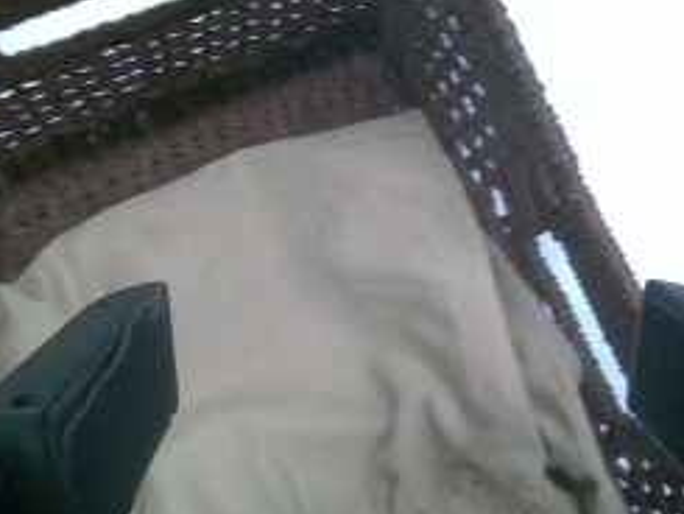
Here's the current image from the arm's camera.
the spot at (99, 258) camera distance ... 274 millimetres
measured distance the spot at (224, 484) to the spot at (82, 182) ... 163 millimetres
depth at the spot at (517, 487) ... 229 millimetres
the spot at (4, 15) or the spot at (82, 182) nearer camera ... the spot at (4, 15)
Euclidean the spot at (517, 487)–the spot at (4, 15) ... 255 millimetres
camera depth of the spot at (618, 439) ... 231 millimetres
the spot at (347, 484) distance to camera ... 242 millimetres
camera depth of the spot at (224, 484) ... 240 millimetres
